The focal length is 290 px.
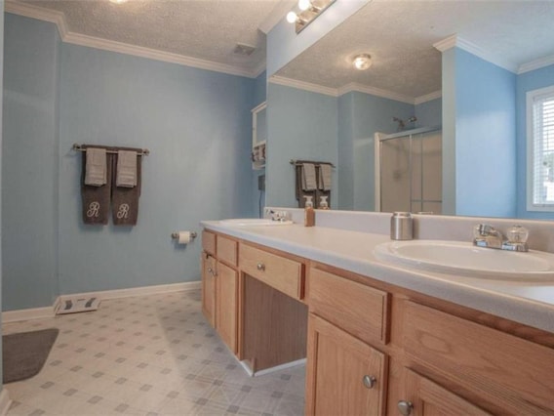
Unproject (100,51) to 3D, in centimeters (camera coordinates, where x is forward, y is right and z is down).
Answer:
(264, -159, -141)

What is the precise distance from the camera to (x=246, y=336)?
4.87 feet

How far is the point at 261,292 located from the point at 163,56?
2.56m

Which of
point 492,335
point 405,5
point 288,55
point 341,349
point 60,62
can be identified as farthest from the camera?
point 60,62

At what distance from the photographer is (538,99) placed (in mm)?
847

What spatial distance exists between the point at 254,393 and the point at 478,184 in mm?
1292

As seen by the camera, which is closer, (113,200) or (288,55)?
(288,55)

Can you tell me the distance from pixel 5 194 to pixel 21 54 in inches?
41.8

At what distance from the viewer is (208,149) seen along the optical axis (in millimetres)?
3096

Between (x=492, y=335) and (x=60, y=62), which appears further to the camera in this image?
(x=60, y=62)

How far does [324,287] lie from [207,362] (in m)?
1.12

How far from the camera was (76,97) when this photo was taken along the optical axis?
256 cm

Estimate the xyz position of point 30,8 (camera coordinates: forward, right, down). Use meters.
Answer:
(2.18, -1.84, -1.49)

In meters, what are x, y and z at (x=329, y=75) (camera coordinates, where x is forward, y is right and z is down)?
(1.70, 0.30, -0.76)

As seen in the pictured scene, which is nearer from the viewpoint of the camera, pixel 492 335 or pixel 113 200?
pixel 492 335

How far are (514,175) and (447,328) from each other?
628 millimetres

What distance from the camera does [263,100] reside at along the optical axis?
3.00 m

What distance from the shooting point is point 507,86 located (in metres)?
0.92

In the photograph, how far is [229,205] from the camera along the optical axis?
321cm

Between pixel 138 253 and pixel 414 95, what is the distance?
263 centimetres

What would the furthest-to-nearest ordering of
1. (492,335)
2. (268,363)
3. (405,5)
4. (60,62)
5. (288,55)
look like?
(60,62) > (288,55) > (268,363) > (405,5) > (492,335)

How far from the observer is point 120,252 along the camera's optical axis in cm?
274

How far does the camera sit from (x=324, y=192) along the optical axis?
5.87ft
